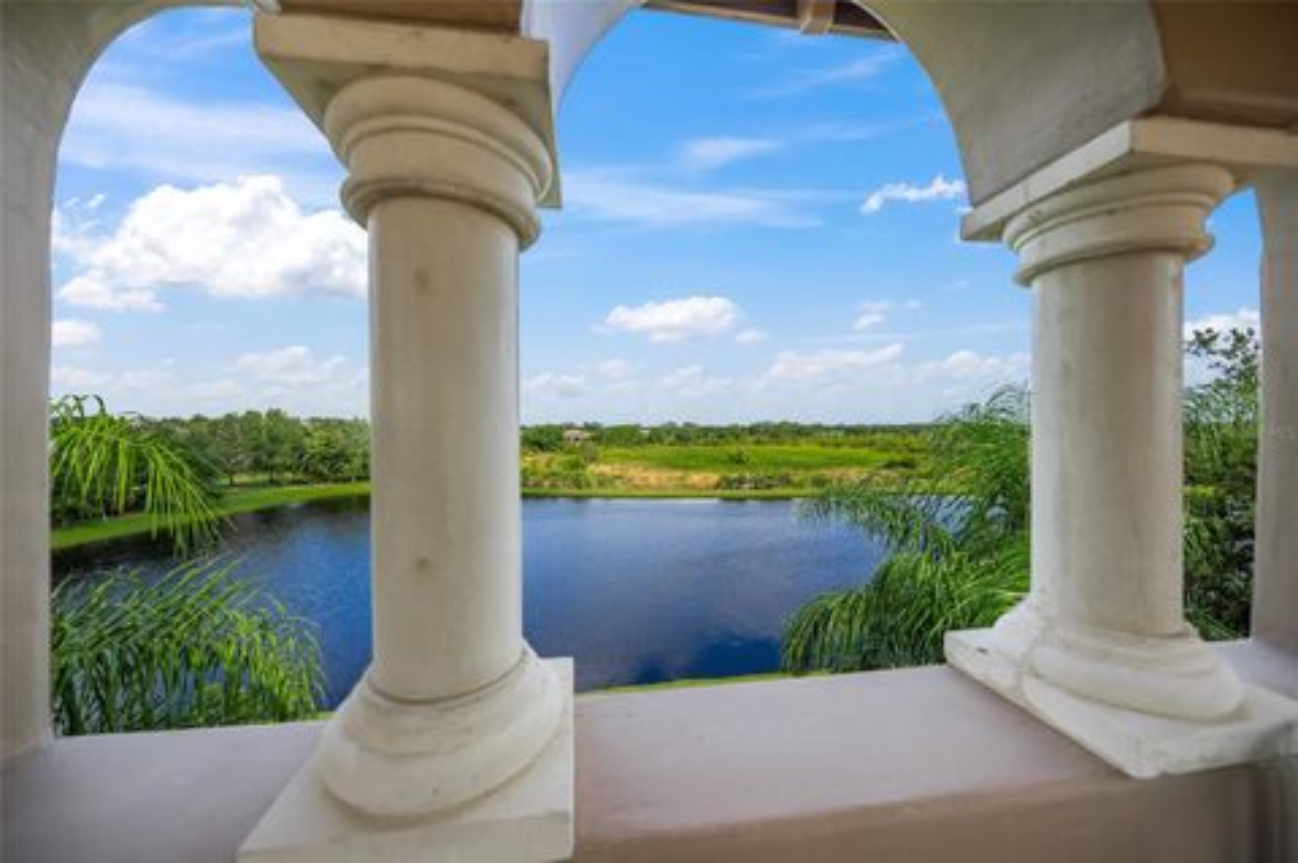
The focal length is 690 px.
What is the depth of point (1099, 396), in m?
1.597
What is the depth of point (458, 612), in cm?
133.3
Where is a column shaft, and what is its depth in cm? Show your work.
Position in the image: (439, 447)
Endpoints: (434, 79), (444, 810)
Size in the image = √((444 - 434)² + (810 - 79)²) = 731 px
Real size ≈ 140.0 cm
Depth = focal length × real size / size in the image = 690 × 140.0 / 731 = 132.1 cm
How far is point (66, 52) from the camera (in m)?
1.540
